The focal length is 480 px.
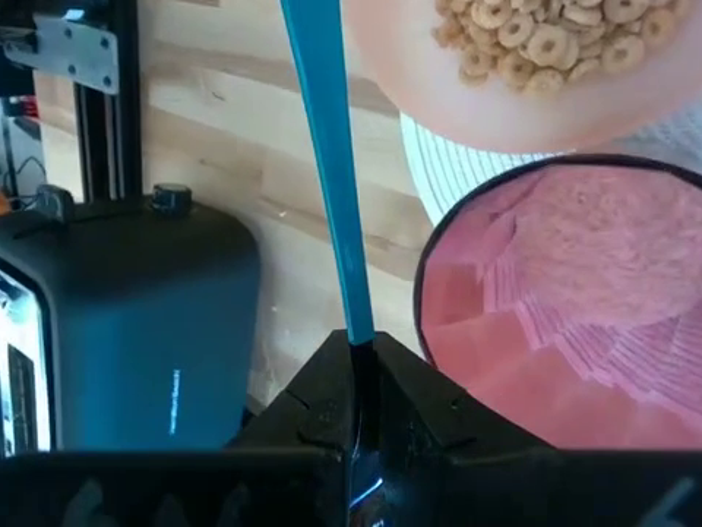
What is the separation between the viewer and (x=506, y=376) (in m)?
0.159

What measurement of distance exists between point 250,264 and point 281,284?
0.042m

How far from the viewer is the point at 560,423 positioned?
0.481 feet

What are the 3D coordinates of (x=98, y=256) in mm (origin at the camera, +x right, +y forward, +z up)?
(-155, 280, 4)

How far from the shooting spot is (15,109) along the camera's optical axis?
1.361 metres

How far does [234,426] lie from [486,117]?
0.340 meters

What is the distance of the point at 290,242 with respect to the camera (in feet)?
1.248

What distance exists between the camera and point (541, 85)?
0.229m

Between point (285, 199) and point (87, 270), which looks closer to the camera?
point (87, 270)

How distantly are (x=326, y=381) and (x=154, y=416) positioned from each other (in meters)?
0.303

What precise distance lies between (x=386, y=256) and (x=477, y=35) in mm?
153

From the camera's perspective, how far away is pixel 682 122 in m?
0.229

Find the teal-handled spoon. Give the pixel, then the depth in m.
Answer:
(328, 161), 0.078 m

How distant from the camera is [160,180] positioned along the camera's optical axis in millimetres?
438

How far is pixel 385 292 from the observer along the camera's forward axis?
34.8 cm

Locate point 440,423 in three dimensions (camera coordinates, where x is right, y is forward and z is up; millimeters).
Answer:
(12, 65, -22)

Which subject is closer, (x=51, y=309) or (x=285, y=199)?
(x=51, y=309)

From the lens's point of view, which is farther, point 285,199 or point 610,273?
point 285,199
